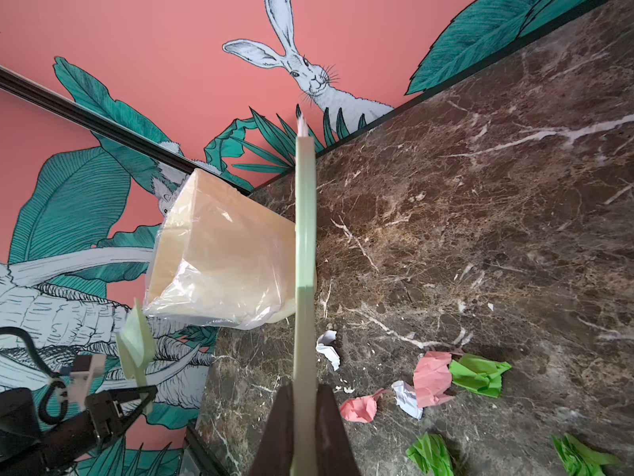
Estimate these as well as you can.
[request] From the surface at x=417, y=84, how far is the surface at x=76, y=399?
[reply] 76.2 cm
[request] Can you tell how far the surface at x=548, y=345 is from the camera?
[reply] 26.9 cm
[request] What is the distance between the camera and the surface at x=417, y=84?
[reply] 50.2 cm
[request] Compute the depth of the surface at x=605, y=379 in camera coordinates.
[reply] 23.7 cm
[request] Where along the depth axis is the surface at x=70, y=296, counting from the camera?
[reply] 63.9 cm
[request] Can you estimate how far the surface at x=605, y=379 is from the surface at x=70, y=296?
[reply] 96.3 cm
